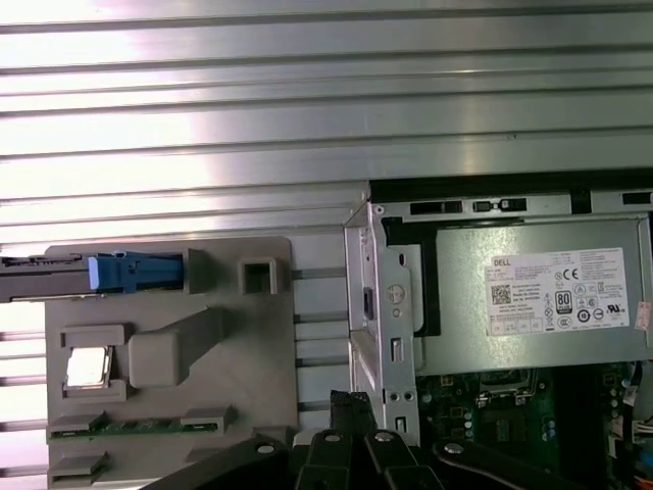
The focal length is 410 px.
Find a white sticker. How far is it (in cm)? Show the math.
Position in the image: (541, 296)
Endpoints: (487, 296), (625, 287)
Size in pixels = sqrt((625 - 487)**2 + (296 - 287)**2) = 138 px
True size ~ 7.6 cm
Depth = focal length * true size / size in pixels = 410 * 7.6 / 138 = 22.6 cm
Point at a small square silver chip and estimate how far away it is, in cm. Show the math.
Position in the image: (87, 369)
Endpoints: (67, 367), (108, 367)
Size in pixels = 108 - 67 = 41 px
True size ~ 3.5 cm
Depth = focal length * true size / size in pixels = 410 * 3.5 / 41 = 35.0 cm
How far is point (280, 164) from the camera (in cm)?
36.7
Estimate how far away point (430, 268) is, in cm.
19.8
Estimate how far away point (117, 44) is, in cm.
36.5
